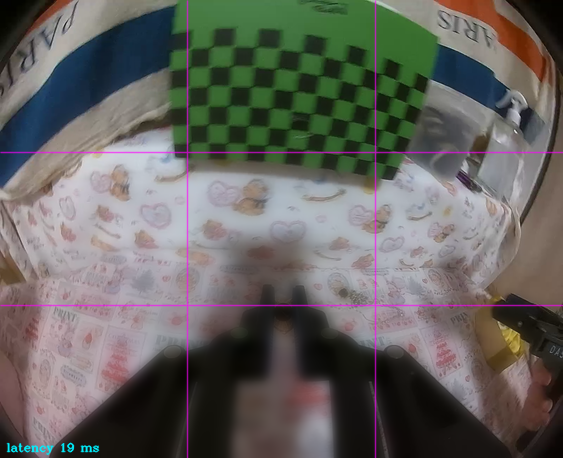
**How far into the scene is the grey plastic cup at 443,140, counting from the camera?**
Approximately 177 millimetres.

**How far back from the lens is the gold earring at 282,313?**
Approximately 112 millimetres.

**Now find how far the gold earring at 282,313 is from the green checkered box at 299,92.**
Approximately 129 millimetres.

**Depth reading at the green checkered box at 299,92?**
Approximately 110 millimetres.

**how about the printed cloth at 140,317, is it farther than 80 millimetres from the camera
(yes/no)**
Yes.

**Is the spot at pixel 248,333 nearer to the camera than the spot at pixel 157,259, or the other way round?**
The spot at pixel 248,333.

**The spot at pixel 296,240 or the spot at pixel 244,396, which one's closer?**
The spot at pixel 244,396.

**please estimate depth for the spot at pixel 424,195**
Approximately 196 millimetres.

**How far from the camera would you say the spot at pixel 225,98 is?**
Approximately 110 millimetres.

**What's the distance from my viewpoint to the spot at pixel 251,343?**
Approximately 74 millimetres.

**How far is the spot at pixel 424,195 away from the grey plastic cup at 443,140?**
Approximately 72 millimetres.

